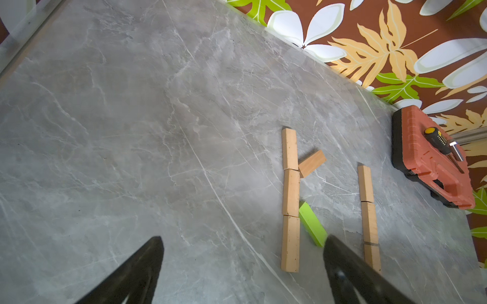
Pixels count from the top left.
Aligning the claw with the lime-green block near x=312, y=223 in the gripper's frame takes 0.124 m right and 0.157 m down.
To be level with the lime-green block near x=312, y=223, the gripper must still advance 0.152 m.
